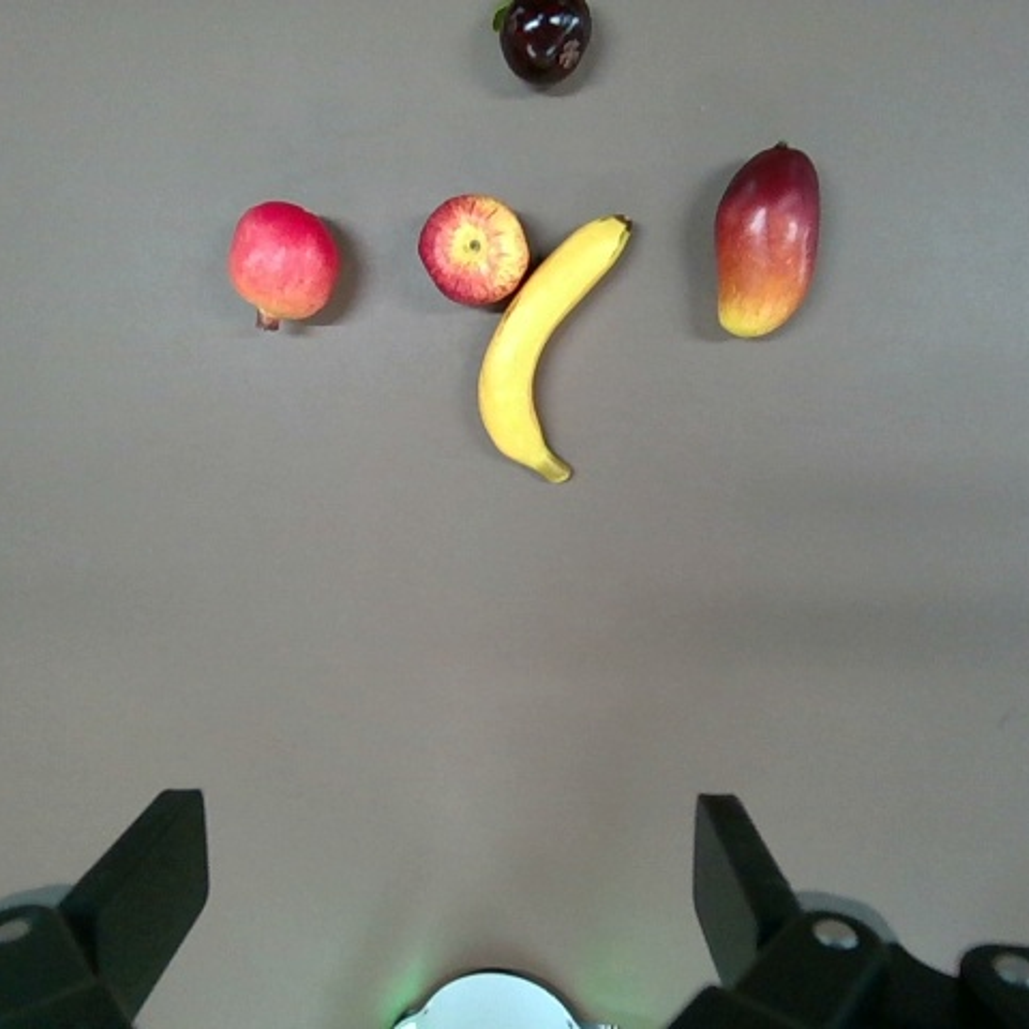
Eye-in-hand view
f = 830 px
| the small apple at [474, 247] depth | 54.9 centimeters |
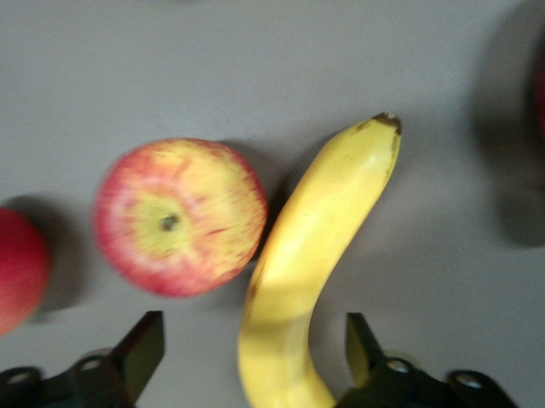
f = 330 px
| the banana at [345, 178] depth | 14.6 centimeters |
